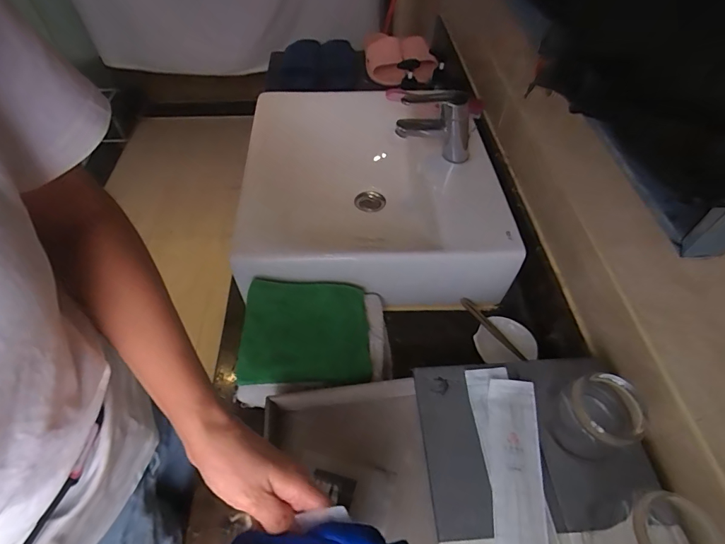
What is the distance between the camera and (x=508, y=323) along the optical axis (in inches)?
25.69

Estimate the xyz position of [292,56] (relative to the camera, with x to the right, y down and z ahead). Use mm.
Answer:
(-231, -710, 1309)

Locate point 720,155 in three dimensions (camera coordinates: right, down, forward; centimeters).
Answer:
(23.7, -7.7, 26.3)

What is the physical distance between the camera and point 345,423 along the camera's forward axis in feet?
1.623

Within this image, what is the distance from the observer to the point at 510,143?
84.1 cm

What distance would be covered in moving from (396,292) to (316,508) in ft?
1.311

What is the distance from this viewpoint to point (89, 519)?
0.305m

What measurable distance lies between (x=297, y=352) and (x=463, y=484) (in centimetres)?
24.1

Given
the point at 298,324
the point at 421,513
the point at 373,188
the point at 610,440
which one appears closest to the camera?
the point at 610,440

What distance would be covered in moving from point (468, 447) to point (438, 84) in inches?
33.70

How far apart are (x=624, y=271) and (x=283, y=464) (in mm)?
444

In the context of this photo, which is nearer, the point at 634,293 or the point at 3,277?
the point at 3,277

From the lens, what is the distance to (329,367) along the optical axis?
0.514m

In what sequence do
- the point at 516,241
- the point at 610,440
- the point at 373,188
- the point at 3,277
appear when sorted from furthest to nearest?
the point at 373,188, the point at 516,241, the point at 610,440, the point at 3,277

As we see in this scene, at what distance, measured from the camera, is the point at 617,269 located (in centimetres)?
49.3

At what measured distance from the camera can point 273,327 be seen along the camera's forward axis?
53.4cm

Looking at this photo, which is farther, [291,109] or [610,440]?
[291,109]

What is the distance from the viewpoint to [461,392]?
1.504 ft

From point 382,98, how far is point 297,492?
0.768 meters

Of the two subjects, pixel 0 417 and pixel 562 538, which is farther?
pixel 562 538

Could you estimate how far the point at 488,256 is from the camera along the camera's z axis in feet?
1.963

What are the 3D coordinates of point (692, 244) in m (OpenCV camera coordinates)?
(0.275, -0.023, 0.332)

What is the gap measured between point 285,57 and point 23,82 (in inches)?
49.48
